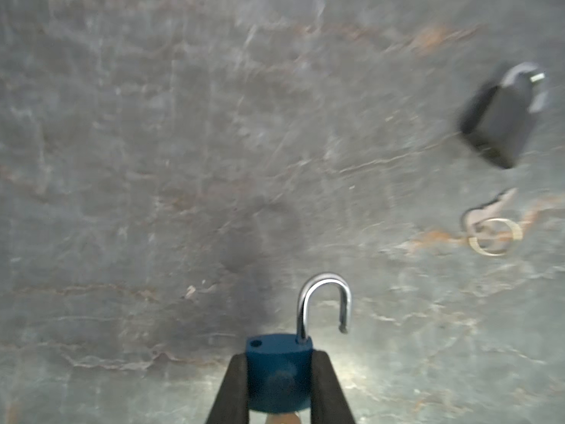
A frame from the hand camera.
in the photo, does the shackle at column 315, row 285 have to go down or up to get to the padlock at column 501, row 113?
up
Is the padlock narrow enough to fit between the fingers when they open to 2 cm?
No.
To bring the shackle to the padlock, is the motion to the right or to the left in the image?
right
